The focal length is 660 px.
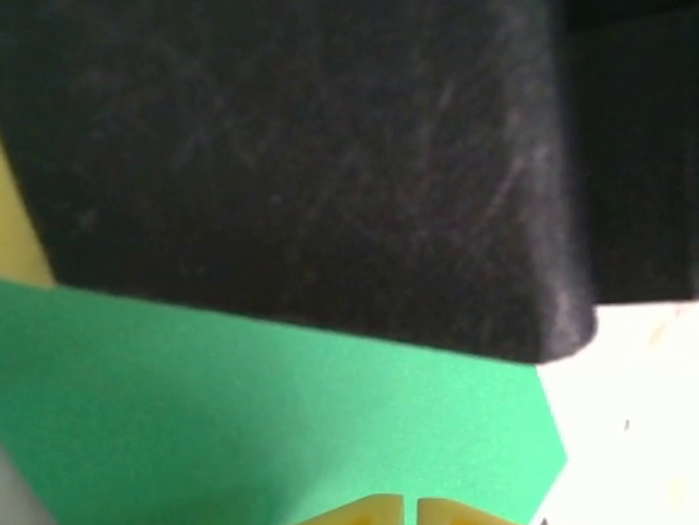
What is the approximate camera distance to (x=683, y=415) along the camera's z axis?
218 millimetres

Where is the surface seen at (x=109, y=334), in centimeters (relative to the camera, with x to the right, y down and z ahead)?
(-3.2, 1.0, 9.1)

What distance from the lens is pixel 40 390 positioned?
86 mm

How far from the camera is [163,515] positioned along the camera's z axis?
0.096 metres

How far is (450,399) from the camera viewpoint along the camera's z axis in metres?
0.137

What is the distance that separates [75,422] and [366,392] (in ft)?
0.169

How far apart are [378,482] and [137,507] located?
0.154ft

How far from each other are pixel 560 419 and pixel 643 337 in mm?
52

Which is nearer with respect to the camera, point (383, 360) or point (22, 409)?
point (22, 409)

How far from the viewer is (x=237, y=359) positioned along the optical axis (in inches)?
4.10

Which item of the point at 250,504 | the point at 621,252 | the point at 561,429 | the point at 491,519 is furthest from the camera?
the point at 561,429

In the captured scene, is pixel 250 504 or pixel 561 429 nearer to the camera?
pixel 250 504

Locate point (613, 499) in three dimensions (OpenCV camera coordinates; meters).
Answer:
(0.078, 0.070, 0.185)

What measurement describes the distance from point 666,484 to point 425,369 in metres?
0.130

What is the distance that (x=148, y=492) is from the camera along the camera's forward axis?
3.74 inches

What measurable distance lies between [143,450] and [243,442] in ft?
0.053

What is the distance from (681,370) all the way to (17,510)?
0.673ft

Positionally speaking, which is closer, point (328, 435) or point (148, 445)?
point (148, 445)

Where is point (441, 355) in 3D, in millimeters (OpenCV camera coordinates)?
(19, 19, 135)

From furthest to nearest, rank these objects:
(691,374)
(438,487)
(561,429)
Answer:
(691,374) > (561,429) > (438,487)

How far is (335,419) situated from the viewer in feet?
0.384

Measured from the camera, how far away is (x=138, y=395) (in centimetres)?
9.4

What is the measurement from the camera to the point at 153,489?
96 millimetres
